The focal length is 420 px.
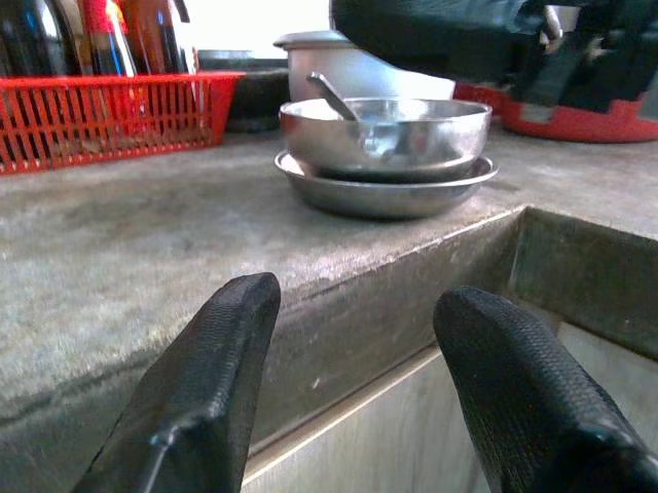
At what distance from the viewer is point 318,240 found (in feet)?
0.824

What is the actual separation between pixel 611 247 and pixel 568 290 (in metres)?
0.045

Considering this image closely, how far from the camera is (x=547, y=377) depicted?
0.063 metres

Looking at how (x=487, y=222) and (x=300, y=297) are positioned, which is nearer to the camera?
(x=300, y=297)

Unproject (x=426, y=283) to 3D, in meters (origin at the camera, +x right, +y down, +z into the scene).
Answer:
(0.058, 0.024, 0.258)

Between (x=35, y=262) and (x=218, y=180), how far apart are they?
0.177 m

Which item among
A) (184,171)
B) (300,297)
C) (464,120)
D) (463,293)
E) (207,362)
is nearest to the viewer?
(207,362)

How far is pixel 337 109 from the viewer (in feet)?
0.905

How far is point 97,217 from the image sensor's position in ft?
0.944

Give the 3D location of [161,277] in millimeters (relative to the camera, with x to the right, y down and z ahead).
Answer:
(-85, 16, 207)

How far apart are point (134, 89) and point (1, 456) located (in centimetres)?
37.9

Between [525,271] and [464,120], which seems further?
[525,271]

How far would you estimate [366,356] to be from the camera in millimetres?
245

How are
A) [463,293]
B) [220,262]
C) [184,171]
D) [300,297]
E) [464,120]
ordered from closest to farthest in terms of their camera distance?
[463,293] < [300,297] < [220,262] < [464,120] < [184,171]

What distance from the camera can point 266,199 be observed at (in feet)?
1.066

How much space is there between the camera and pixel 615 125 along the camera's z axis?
0.532 metres

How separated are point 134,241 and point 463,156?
0.211 meters

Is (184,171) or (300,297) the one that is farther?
(184,171)

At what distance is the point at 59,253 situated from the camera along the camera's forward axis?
0.234 m

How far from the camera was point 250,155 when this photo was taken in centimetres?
47.1

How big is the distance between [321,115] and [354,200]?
109 millimetres

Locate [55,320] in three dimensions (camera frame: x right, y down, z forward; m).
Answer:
(-0.115, 0.031, 0.172)

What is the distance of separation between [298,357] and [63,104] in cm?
35.4
